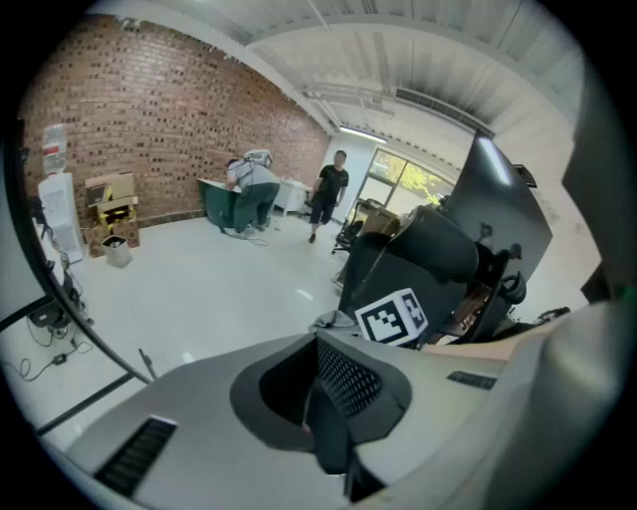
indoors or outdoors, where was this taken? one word Indoors
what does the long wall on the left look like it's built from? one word Brick
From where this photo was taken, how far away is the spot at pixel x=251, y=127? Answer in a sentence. In this image, the depth of the spot at pixel x=251, y=127 is roughly 5.7 ft.
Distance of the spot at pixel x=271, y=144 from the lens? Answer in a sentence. The spot at pixel x=271, y=144 has a depth from the camera of 7.2 ft.
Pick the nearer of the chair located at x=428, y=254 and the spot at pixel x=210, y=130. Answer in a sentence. Of the chair located at x=428, y=254 and the spot at pixel x=210, y=130, nearest the camera position is the chair located at x=428, y=254.
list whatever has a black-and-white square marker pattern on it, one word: Cube
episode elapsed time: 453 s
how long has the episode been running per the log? 453 s
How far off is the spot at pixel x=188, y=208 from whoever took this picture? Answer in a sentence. The camera is separated from the spot at pixel x=188, y=208 by 5.3 ft.
